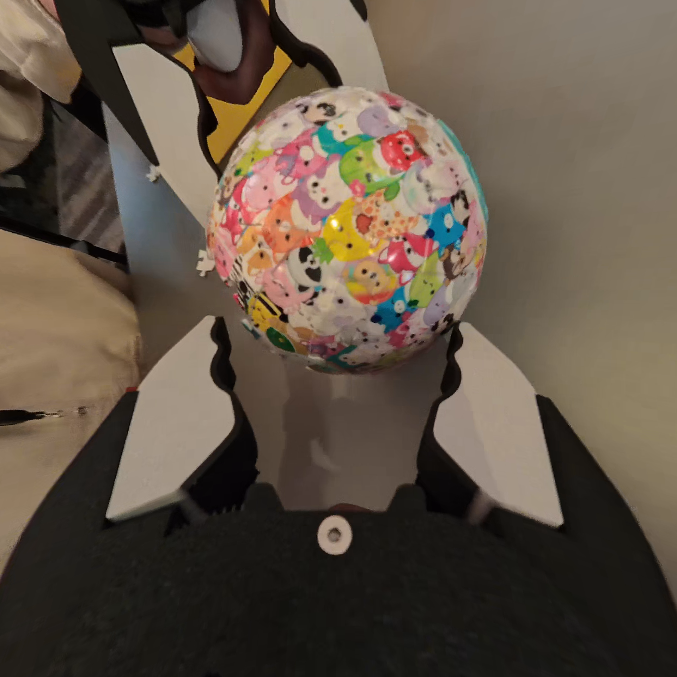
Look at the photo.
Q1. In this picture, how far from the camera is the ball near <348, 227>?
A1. 3 inches

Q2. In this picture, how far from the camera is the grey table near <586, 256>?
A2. 6 inches

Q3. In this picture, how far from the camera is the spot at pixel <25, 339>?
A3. 11 inches

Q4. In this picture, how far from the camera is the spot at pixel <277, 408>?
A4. 10 inches

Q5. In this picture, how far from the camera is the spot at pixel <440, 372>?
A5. 7 inches

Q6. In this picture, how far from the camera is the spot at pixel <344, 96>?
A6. 4 inches

